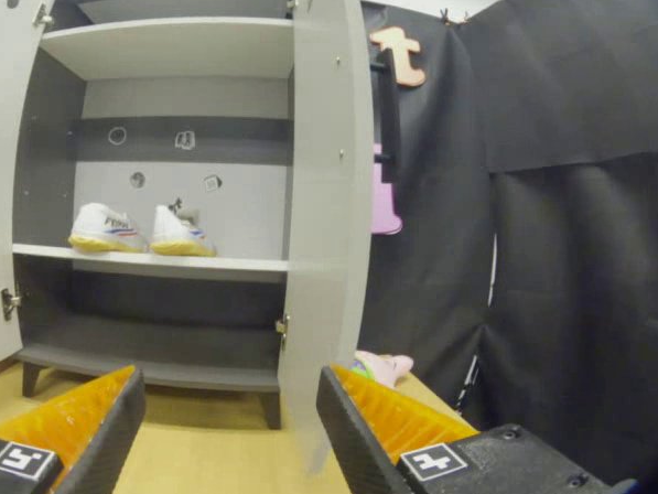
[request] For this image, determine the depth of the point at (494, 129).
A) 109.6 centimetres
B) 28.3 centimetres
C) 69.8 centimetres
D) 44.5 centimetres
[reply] A
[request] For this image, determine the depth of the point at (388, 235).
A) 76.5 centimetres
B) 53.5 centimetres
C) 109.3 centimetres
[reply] C
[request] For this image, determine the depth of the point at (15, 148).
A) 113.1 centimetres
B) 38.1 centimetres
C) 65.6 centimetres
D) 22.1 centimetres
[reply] B
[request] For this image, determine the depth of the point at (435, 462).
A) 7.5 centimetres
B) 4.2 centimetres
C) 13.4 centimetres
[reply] A
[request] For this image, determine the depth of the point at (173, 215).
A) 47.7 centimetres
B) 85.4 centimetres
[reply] A
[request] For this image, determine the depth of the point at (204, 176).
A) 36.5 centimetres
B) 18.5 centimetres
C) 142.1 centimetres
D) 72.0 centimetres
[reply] D
